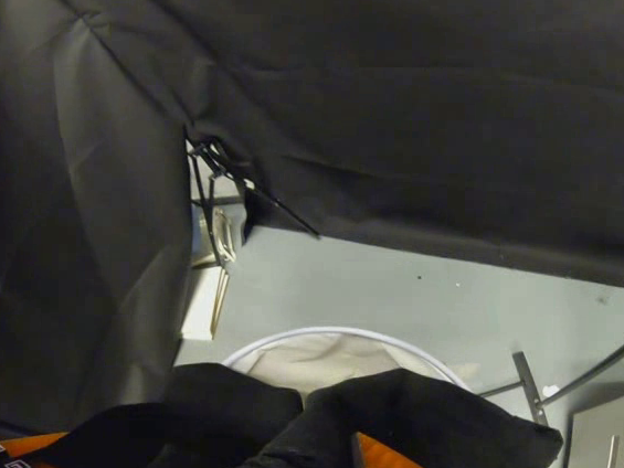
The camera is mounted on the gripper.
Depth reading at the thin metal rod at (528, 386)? About 660 mm
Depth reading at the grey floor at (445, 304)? About 860 mm
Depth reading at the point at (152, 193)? About 856 mm
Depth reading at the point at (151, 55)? About 720 mm
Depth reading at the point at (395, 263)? About 976 mm
